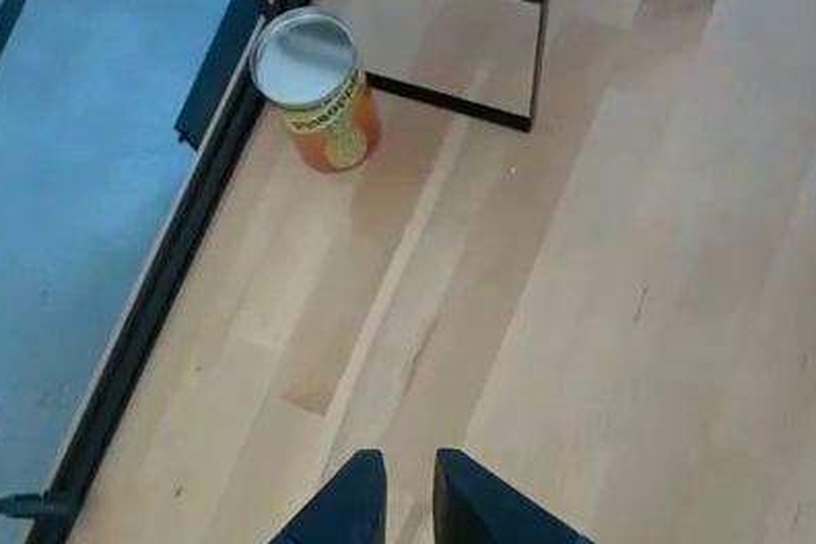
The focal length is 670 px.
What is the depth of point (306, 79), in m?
0.42
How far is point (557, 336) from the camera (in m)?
0.45
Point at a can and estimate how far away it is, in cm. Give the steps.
Location: (310, 79)
Edges: (278, 110), (361, 69)
Size in the image = sqrt((361 - 278)^2 + (110 - 69)^2) = 93 px
Physical size ≈ 5.8 cm
Depth = focal length * physical size / size in the image = 670 * 5.8 / 93 = 41.8 cm
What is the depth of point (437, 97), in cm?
49.6
